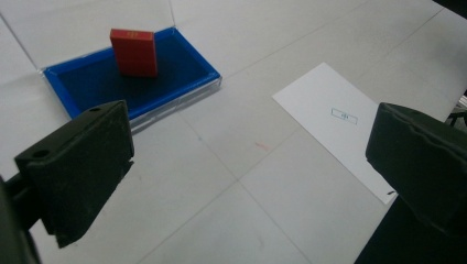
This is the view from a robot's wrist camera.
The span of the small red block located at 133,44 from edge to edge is 33 millimeters.
